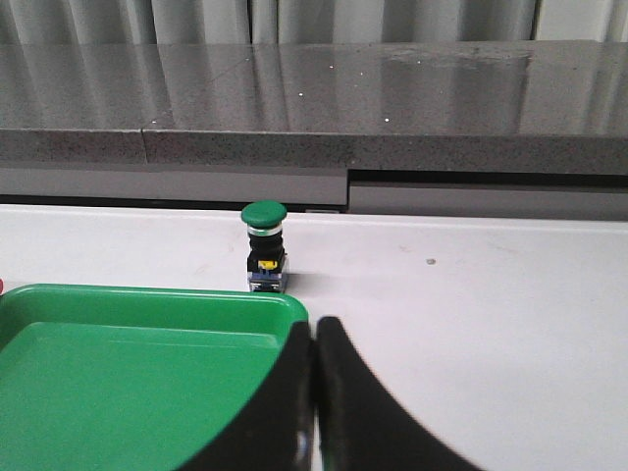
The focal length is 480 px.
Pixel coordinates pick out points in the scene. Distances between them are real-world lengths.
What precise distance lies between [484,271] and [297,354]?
1.274 ft

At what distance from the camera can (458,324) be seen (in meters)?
0.384

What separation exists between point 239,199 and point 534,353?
35.1 centimetres

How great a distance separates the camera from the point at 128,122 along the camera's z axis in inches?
21.62

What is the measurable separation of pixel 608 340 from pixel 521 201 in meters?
0.199

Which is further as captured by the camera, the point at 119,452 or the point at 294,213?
the point at 294,213

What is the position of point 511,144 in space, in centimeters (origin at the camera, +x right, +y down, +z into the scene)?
(19.8, -7.8, 48.0)

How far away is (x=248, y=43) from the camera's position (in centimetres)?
104.6

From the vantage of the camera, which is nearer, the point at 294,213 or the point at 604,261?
the point at 604,261

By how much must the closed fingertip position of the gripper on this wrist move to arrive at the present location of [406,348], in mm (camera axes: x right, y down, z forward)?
(68, 61, 245)

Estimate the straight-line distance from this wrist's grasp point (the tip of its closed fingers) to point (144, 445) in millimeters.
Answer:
227

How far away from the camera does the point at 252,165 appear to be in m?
0.528

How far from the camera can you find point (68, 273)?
0.462 meters

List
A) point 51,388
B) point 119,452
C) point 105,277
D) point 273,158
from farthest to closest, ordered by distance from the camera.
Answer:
1. point 273,158
2. point 105,277
3. point 51,388
4. point 119,452

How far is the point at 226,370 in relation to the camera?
34.5 centimetres

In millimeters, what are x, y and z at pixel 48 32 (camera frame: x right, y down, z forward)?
(-589, -430, 1095)

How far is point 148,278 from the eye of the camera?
17.74 inches

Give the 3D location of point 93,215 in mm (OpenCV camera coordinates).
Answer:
(-251, -10, 562)

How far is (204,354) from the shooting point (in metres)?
0.359

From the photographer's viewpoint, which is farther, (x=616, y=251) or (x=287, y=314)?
(x=616, y=251)

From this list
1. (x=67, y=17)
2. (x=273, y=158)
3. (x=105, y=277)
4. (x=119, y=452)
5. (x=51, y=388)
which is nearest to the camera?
(x=119, y=452)

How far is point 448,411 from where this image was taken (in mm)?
311

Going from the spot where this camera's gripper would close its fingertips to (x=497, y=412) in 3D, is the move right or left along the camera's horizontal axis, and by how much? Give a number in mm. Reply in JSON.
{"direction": "right", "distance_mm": 116}

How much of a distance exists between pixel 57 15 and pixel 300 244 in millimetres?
943

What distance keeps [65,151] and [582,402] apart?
541 mm

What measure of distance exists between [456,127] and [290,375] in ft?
1.533

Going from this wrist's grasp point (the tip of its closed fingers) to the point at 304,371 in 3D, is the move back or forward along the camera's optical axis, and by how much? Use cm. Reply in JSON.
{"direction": "back", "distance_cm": 2.9}
